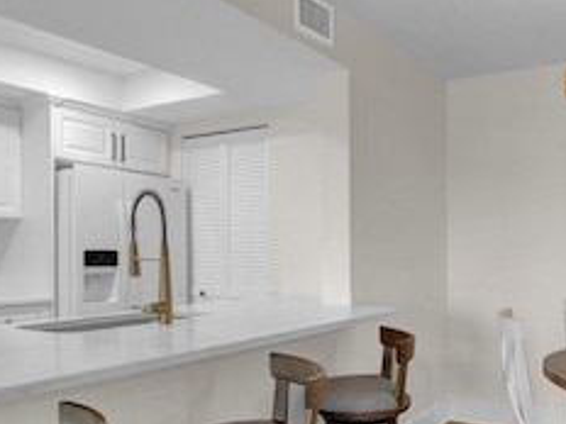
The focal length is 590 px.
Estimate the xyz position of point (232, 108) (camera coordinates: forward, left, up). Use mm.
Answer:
(4222, 285, 675)

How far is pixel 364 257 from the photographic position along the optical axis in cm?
332

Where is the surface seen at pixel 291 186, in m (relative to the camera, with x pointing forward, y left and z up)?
(3.99, -0.10, 0.15)

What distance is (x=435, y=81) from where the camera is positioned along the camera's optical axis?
4.24 m

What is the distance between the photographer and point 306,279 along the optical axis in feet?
12.6

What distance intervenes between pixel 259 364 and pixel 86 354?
35.7 inches

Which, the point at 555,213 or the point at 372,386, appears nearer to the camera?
the point at 372,386

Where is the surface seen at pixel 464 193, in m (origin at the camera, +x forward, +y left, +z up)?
(4.24, -1.37, 0.12)

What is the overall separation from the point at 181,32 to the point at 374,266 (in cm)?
159

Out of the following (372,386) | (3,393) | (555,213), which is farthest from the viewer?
(555,213)

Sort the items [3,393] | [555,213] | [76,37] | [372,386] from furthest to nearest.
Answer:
1. [555,213]
2. [76,37]
3. [372,386]
4. [3,393]

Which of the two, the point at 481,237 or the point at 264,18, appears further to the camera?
the point at 481,237

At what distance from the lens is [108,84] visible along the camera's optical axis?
4.37 m

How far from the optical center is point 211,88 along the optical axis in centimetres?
386

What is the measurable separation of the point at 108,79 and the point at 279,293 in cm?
187

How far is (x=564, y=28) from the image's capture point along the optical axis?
3.28m

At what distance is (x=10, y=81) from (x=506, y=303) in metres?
3.42

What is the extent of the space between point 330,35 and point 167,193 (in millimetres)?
1820

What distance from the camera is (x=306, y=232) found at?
3.87 m

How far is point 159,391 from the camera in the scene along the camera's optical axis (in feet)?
6.82

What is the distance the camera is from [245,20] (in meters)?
2.61

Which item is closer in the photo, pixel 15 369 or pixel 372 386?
pixel 15 369

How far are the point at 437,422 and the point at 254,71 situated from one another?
2.57 metres
